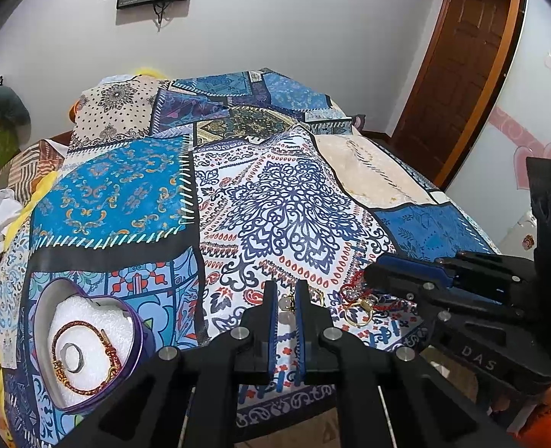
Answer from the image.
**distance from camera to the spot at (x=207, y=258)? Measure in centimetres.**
Close to 17.6 cm.

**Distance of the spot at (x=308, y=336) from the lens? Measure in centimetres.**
The camera is 7.9 cm from the spot at (x=308, y=336).

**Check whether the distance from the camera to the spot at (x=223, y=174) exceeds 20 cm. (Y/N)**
Y.

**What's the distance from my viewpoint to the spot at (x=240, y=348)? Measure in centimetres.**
That's 7.3 cm.

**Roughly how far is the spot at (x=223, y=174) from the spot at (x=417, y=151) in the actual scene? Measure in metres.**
Roughly 1.995 m.

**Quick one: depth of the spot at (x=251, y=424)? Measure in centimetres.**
8.1 cm from the camera.

